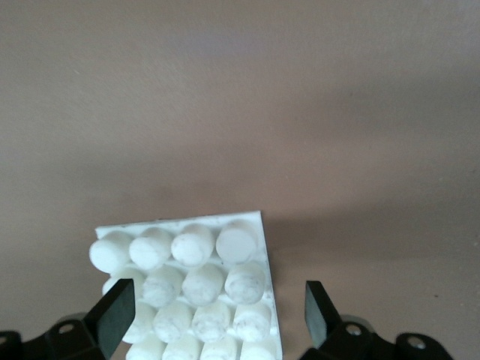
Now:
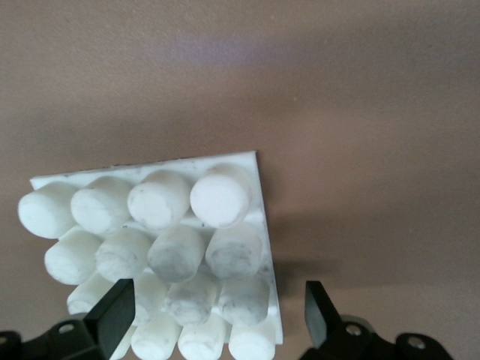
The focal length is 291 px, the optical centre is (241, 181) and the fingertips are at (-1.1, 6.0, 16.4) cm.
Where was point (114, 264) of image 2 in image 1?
[157, 292]
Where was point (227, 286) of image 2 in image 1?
[240, 309]
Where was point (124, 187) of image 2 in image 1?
[168, 236]
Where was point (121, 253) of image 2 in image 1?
[163, 284]
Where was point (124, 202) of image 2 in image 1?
[168, 247]
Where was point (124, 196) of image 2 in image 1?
[168, 243]
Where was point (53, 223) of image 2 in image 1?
[115, 261]
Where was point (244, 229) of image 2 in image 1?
[253, 266]
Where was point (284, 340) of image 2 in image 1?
[283, 357]
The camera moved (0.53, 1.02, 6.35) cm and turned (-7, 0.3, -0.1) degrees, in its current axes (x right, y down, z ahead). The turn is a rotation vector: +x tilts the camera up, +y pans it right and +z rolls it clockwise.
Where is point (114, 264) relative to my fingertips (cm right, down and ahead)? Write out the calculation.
Same point in image 1: (157, 292)
Lens distortion: small
Corrected for the turn = (157, 292) rotated by (7, -0.3, 0.1) degrees = (158, 253)
Parallax in x = 158 - 114 = 44 px
Pixels from centre = 158 - 241 = -83 px
Depth = (focal length * move right - pixels from centre * move ahead) / parallax = (291 * 0.53 - (-83) * 6.35) / 44 = (154.23 - (-527.05)) / 44 = 681.28 / 44 = 15.5 cm
Right of the camera = (x - centre x) * depth / focal length = (114 - 241) * 15.5 / 291 = -6.8 cm
Down from the camera = (y - centre y) * depth / focal length = (264 - 181) * 15.5 / 291 = 4.4 cm
From the fingertips = (right, down, depth) - fingertips = (-6.8, 4.4, 15.5) - (-1.1, 6.0, 16.4) = (-5.7, -1.6, -0.9) cm
If I closed now, would that point be between the fingertips? no
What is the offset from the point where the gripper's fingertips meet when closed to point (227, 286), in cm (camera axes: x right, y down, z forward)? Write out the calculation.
Same point in image 1: (240, 309)
Lens distortion: small
Corrected for the turn = (240, 309) rotated by (7, -0.3, 0.1) degrees = (238, 269)
Parallax in y = 269 - 286 = -17 px
Pixels from centre = 269 - 181 = 88 px
Depth = (focal length * move down - pixels from centre * move ahead) / parallax = (291 * 1.02 - 88 * 6.35) / (-17) = (296.82 - 558.8) / (-17) = -261.98 / (-17) = 15.4 cm
Right of the camera = (x - centre x) * depth / focal length = (227 - 241) * 15.4 / 291 = -0.7 cm
Down from the camera = (y - centre y) * depth / focal length = (286 - 181) * 15.4 / 291 = 5.6 cm
From the fingertips = (right, down, depth) - fingertips = (-0.7, 5.6, 15.4) - (-1.1, 6.0, 16.4) = (0.4, -0.4, -1.0) cm
If I closed now, would that point be between the fingertips? yes
